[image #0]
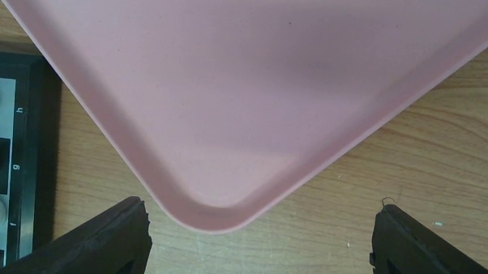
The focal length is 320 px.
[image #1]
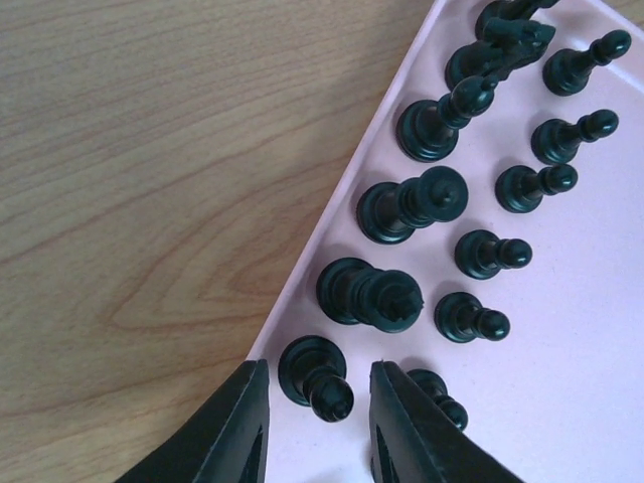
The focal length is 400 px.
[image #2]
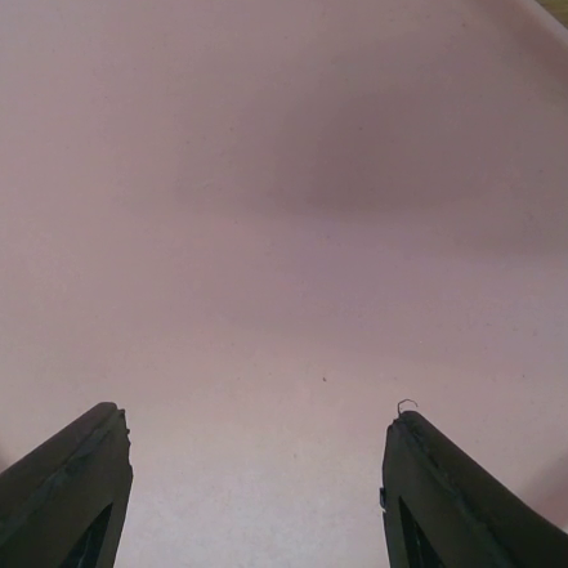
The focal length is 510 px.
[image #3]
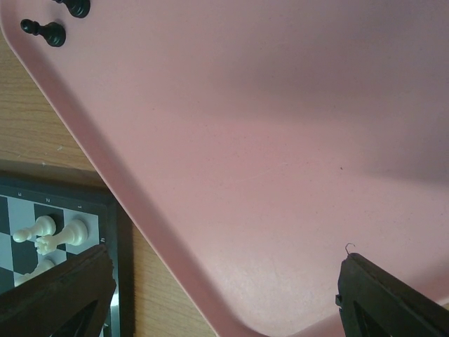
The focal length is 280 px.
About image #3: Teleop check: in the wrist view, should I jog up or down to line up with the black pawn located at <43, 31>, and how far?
7.5 cm up.
